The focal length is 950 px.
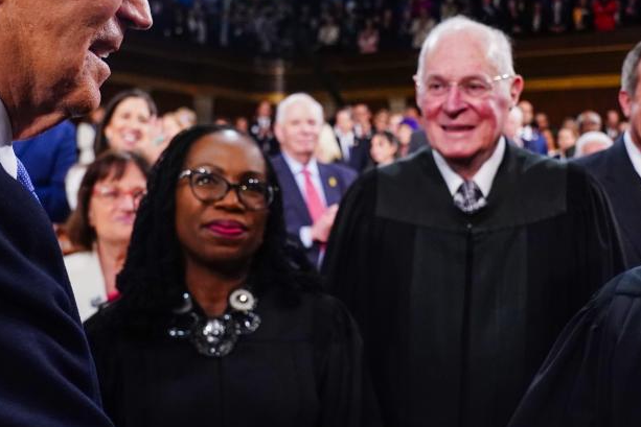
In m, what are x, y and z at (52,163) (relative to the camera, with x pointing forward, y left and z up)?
(4.71, 1.31, 0.24)

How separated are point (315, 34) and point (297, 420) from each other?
54.2 feet

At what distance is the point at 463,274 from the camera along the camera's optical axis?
3392mm

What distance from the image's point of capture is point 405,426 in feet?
10.9

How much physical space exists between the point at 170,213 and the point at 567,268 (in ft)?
4.72

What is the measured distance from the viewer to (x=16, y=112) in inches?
52.7

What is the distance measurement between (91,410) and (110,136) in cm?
400

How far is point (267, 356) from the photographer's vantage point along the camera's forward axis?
8.71ft

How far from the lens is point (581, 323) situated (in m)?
2.06

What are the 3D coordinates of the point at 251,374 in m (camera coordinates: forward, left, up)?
(2.61, 0.19, -0.45)

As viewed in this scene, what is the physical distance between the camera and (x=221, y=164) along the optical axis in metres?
2.83

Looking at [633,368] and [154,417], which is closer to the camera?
[633,368]

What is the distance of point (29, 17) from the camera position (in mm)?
1301

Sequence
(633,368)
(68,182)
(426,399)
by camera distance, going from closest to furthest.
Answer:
(633,368) < (426,399) < (68,182)

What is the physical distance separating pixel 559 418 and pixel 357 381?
855mm

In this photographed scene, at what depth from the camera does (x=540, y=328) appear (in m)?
3.27

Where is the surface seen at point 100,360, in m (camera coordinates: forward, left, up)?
(2.63, 0.60, -0.41)

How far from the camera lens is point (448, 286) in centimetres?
338

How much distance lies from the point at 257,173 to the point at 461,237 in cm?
94

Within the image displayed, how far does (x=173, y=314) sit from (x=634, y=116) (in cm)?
242

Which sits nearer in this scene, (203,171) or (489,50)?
(203,171)

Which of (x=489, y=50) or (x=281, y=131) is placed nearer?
(x=489, y=50)

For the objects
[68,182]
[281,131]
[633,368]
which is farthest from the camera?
[281,131]
